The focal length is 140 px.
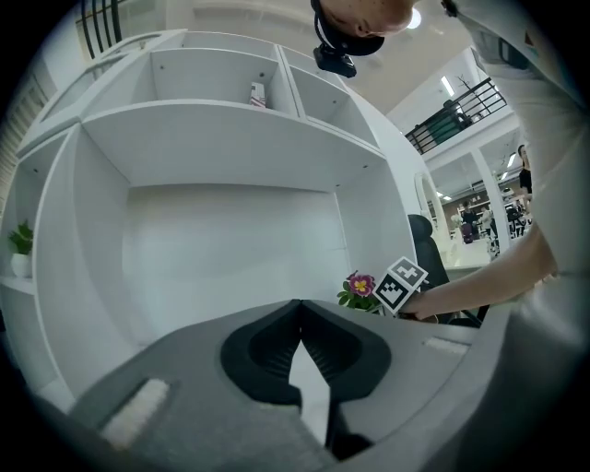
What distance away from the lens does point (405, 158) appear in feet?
3.586

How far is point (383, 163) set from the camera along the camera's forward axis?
345 mm

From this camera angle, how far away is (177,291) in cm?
29.6

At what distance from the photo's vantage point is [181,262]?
0.315m

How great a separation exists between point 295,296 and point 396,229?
0.362m

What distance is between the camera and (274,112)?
0.185 meters

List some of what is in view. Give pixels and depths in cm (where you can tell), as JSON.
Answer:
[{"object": "small bottle", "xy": [258, 93]}, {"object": "little green plant", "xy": [19, 241]}, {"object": "flowers", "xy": [359, 286], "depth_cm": 32.8}]

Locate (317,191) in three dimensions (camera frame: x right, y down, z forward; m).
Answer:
(0.085, -0.167, 0.528)

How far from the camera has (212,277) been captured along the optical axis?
34.2cm

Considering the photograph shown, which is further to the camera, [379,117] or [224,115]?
[379,117]

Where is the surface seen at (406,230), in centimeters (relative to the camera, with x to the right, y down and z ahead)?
(29.0, -0.8, 31.1)

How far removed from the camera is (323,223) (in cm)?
51.2

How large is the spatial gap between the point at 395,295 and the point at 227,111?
1.372 ft

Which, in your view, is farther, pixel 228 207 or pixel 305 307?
pixel 228 207

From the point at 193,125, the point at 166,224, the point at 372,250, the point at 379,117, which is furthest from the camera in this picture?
the point at 379,117

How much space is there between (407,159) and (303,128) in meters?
1.578

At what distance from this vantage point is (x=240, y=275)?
1.226ft

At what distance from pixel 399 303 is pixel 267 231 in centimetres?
37.8
